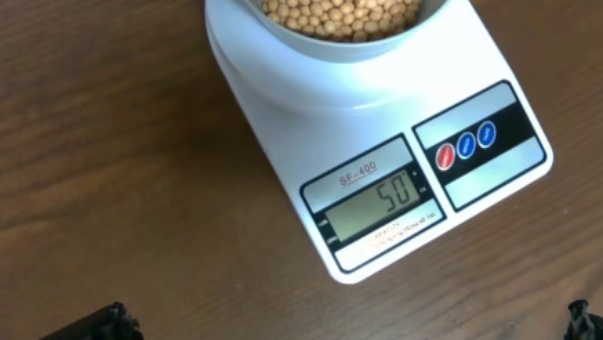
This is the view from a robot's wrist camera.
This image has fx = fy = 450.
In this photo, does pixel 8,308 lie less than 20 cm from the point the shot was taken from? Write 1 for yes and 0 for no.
0
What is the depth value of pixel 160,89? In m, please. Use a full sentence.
Pixel 160,89 sits 0.285 m from the camera.
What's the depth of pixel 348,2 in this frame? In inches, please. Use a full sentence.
The camera sees pixel 348,2 at a depth of 9.3 in.
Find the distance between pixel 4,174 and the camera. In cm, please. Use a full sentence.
The camera is separated from pixel 4,174 by 27.8 cm.
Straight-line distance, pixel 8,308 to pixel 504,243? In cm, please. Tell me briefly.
Straight-line distance, pixel 8,308 to pixel 504,243: 28.4 cm.
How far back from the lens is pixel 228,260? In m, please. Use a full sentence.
Looking through the camera, pixel 228,260 is about 0.263 m away.
